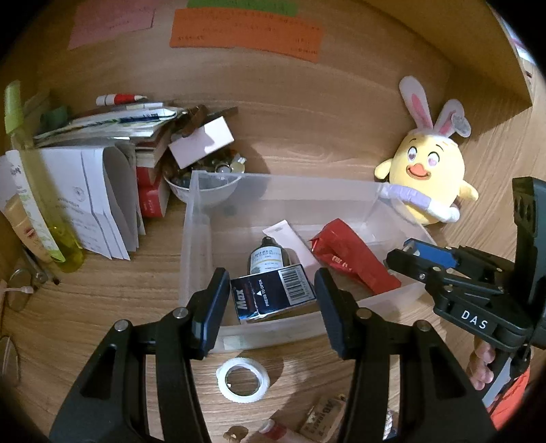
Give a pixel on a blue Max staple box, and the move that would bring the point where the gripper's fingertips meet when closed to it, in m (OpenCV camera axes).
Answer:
(273, 296), offset (0.001, 0.010, -0.015)

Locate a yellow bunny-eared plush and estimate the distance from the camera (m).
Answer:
(427, 170), 0.274 m

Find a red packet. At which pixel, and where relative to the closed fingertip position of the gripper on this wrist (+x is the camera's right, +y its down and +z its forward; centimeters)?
[351, 259], offset (9.2, 1.1, 9.6)

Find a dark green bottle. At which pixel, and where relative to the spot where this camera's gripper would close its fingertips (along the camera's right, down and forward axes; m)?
[268, 259], offset (-0.003, -0.003, 0.035)

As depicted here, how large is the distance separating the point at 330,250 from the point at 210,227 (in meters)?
0.145

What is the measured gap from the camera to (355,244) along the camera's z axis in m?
0.241

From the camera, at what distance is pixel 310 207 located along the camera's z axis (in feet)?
0.882

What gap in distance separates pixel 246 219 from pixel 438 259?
0.222 m

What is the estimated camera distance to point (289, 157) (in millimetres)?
344

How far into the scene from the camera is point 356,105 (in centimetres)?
29.8

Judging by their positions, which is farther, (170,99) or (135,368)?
(170,99)

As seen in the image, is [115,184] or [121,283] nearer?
[115,184]

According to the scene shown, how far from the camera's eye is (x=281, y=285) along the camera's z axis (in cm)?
12.1

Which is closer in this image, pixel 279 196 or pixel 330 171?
pixel 279 196

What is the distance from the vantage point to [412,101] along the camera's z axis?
276 millimetres

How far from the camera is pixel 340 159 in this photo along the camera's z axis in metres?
0.369

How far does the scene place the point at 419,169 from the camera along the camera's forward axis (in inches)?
11.19

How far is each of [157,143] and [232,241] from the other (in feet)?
0.467

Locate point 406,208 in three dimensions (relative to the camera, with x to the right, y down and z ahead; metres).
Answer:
(0.174, -0.015, 0.233)

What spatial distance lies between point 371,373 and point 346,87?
357 mm

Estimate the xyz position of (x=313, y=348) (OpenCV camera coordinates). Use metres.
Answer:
(0.037, 0.118, 0.163)

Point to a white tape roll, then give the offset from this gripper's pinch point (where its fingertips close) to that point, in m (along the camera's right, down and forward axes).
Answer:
(243,375), offset (-0.024, 0.094, 0.006)

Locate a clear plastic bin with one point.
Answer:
(201, 191)
